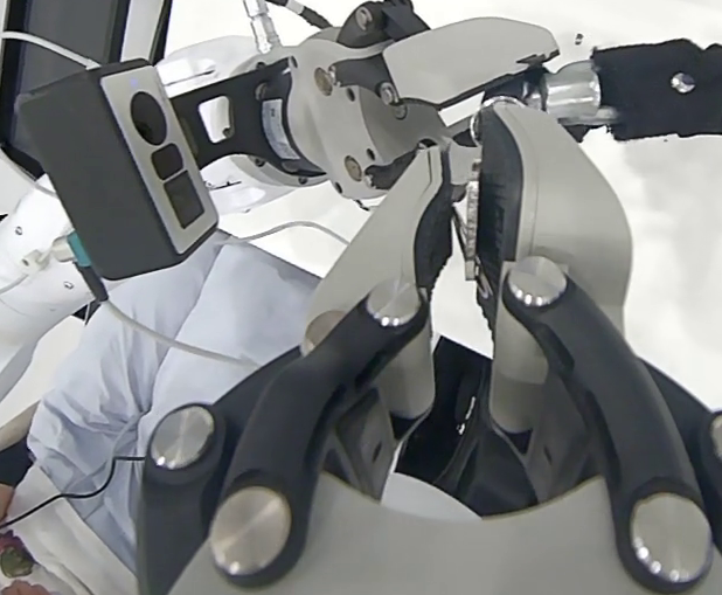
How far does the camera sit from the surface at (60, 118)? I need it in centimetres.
18.2 cm

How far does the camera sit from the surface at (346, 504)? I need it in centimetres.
7.2 cm

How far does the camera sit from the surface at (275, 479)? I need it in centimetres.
7.2 cm

